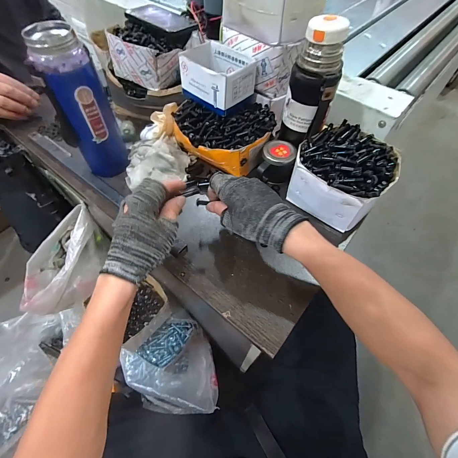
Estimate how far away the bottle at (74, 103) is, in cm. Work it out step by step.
Endpoints: (37, 22), (119, 174)
Physical size ≈ 28.2 cm
Size in pixels = √((119 − 37)² + (174 − 22)²) = 173 px
Focal length ≈ 250 px
Depth = focal length × physical size / size in pixels = 250 × 28.2 / 173 = 40.8 cm
